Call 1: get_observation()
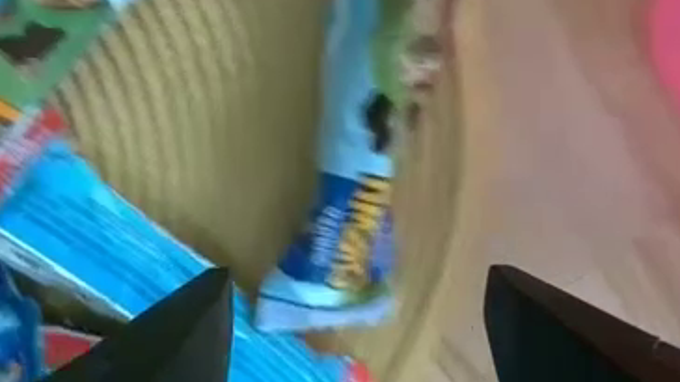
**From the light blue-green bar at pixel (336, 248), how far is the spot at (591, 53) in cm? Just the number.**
9.3

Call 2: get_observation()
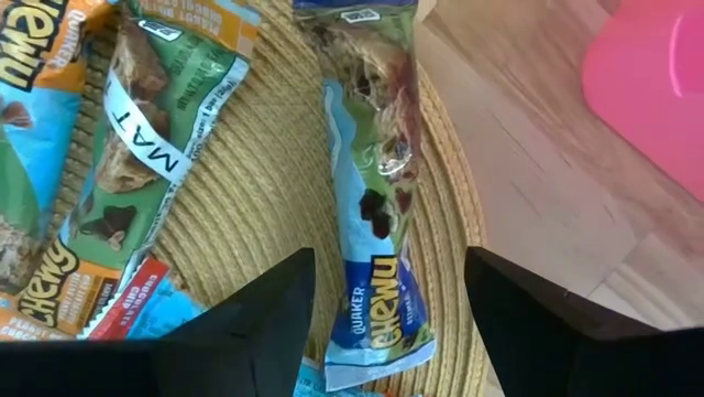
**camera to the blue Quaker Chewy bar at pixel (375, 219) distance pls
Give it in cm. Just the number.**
10.9

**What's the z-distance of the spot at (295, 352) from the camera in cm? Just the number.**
8.3

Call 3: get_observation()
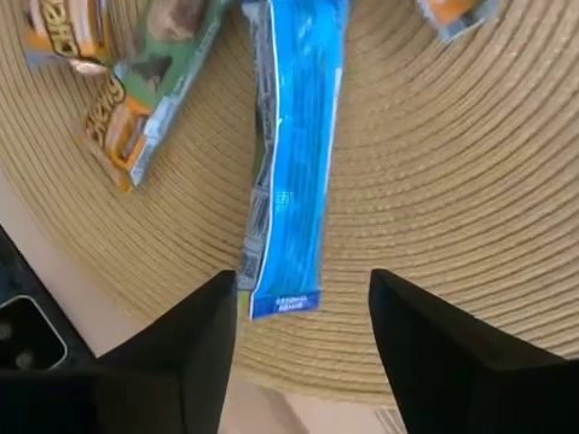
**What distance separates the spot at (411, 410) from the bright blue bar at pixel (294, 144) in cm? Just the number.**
9.1

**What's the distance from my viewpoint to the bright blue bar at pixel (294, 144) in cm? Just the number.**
14.1

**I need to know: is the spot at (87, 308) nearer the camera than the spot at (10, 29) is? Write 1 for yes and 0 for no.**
0

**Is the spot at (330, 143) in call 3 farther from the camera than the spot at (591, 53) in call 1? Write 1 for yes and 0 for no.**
0

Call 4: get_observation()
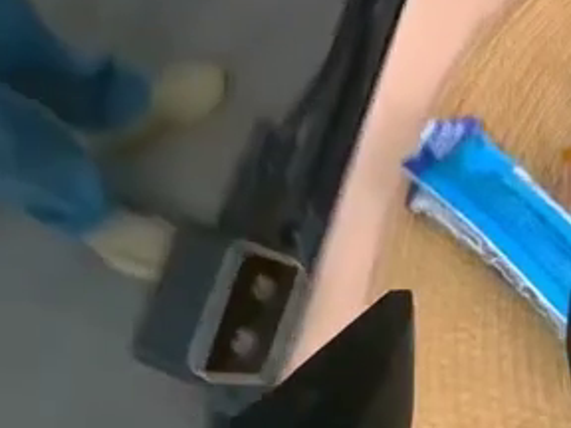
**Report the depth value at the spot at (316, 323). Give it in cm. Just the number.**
24.6

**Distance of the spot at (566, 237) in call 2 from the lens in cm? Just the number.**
13.9

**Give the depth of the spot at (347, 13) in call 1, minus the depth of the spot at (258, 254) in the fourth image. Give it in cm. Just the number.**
-6.8

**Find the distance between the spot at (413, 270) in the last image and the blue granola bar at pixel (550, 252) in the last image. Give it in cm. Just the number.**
5.6

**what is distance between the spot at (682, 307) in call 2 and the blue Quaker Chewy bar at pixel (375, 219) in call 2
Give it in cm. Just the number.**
13.8

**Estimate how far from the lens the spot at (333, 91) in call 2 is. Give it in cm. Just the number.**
10.7

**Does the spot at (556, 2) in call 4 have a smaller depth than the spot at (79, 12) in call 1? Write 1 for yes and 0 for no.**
0

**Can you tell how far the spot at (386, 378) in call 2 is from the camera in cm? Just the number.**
14.3

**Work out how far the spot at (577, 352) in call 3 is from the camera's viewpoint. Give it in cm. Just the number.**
16.1

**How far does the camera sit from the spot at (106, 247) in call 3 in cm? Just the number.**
20.6

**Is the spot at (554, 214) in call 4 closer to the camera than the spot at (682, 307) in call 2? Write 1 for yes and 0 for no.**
0

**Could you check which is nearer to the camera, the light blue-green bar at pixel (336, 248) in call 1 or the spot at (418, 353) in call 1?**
light blue-green bar at pixel (336, 248) in call 1

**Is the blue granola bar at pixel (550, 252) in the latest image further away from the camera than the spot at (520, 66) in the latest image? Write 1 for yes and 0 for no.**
0

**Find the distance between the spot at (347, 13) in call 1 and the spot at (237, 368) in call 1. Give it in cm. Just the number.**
9.8

